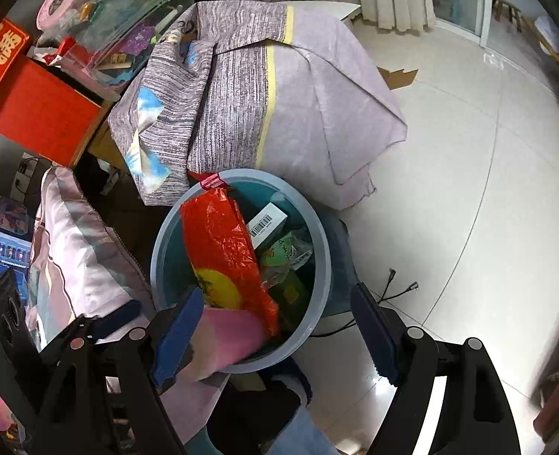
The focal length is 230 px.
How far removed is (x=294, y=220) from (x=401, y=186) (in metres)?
0.468

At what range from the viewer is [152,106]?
23.8 centimetres

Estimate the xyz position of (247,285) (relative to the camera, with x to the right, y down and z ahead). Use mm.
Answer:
(-39, 70, 270)

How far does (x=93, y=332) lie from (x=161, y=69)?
32.2 cm

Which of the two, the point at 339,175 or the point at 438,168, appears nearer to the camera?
the point at 339,175

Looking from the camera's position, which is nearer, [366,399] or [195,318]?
[195,318]

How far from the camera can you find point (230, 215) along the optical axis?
10.55 inches

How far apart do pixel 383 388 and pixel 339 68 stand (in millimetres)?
749

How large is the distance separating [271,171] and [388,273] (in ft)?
1.393

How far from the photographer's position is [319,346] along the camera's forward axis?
576 mm

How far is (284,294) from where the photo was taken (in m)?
0.306

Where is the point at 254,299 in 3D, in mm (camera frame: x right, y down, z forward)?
(-31, 88, 270)

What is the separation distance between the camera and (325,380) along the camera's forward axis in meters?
0.540

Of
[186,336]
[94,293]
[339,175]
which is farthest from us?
[339,175]

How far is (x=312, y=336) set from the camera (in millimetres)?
589

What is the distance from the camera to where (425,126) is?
2.016ft

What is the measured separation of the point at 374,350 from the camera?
0.075m

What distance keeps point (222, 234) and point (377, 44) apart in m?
1.178

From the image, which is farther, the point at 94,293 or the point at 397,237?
the point at 397,237

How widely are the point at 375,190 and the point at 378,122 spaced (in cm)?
25.2

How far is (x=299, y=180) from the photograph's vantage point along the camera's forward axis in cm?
41.5

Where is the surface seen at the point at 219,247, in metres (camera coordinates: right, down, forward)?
(-0.071, 0.024, 0.265)

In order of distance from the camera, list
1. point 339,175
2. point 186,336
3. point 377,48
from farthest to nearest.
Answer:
1. point 377,48
2. point 339,175
3. point 186,336
